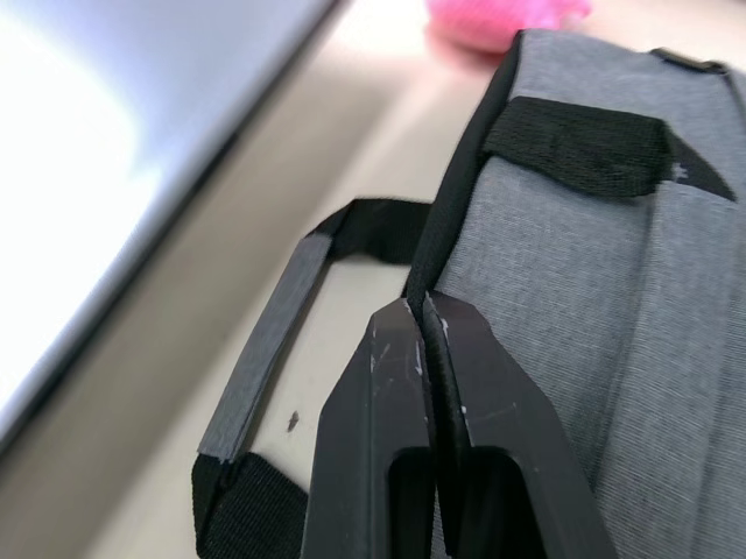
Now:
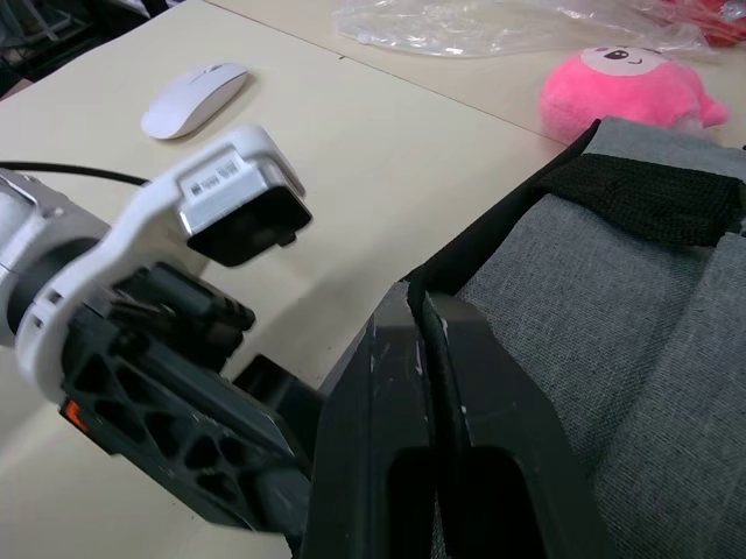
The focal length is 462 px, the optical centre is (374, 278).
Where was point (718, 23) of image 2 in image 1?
out of view
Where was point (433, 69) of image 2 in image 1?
out of view
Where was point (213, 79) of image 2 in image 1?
out of view
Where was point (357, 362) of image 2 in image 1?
on the gripper
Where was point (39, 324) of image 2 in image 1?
out of view
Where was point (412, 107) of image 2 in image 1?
out of view
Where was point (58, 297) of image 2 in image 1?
out of view
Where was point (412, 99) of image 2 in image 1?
out of view
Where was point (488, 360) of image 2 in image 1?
on the gripper
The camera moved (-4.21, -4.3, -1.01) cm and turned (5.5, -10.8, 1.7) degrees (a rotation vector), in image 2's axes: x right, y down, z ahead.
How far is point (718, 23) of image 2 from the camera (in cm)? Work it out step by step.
In image 1: out of view, so can't triangulate
Depth ≈ 32.9 cm
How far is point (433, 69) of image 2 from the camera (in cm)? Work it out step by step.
In image 1: out of view, so can't triangulate
Depth ≈ 39.2 cm
